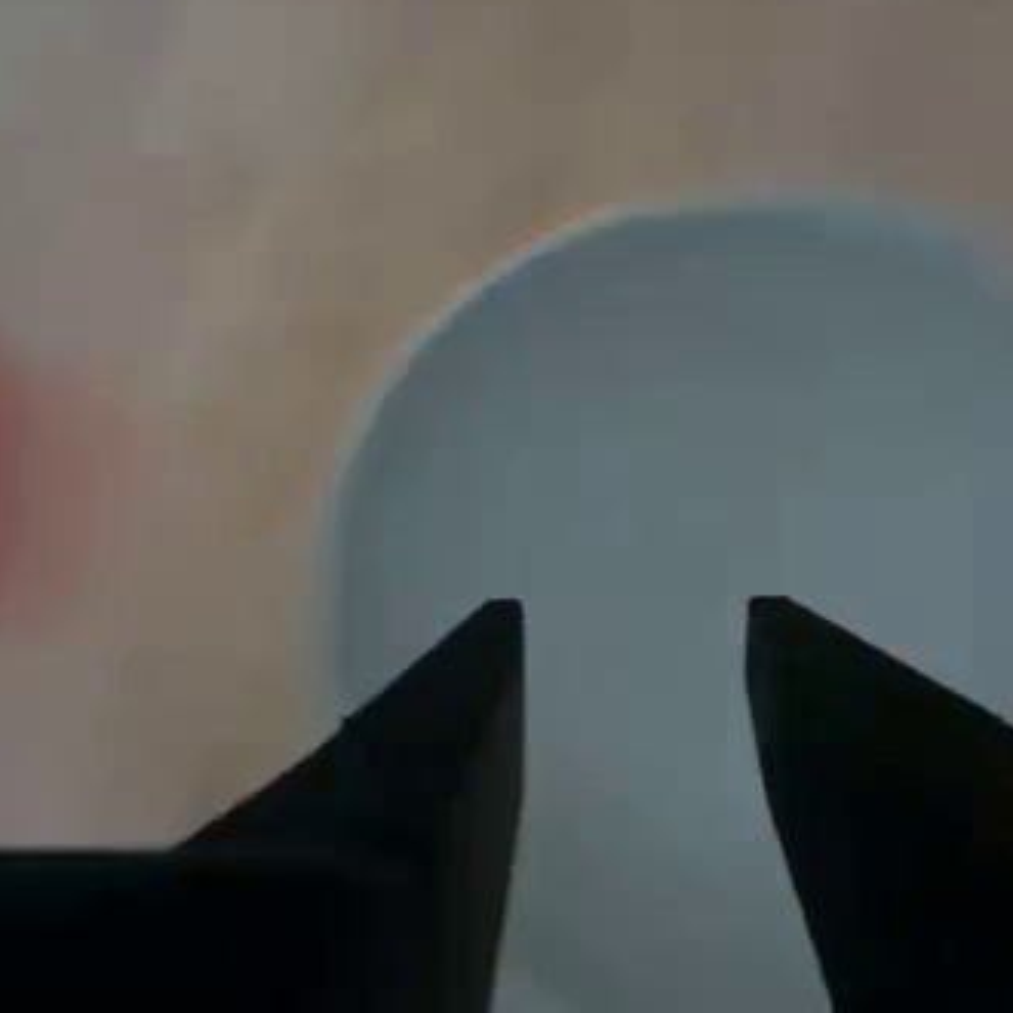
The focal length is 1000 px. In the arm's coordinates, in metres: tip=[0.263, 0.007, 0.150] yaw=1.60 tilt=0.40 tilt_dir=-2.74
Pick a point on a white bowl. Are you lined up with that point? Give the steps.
White bowl: at (839, 434)
Spot straight below the gripper: (669, 557)
Offset right in the image: about 0.042 m
Offset up in the image: about 0.031 m
Image right, in the arm's axes = (cos(yaw), sin(yaw)) = (cos(1.60), sin(1.60)) = (-0.029, 1.000)
Image up, in the arm's axes = (-sin(yaw), cos(yaw)) = (-1.000, -0.029)
Move = offset right * image right + offset up * image up = 0.042 * (-0.029, 1.000) + 0.031 * (-1.000, -0.029) = (-0.032, 0.041) m
Target = tip + move = (0.263, 0.007) + (-0.032, 0.041) = (0.231, 0.048) m
Length of the move = sqrt((-0.032)^2 + 0.041^2) = 0.052 m
Lined up (within 0.02 m)? 0.052 >= 0.02, so no
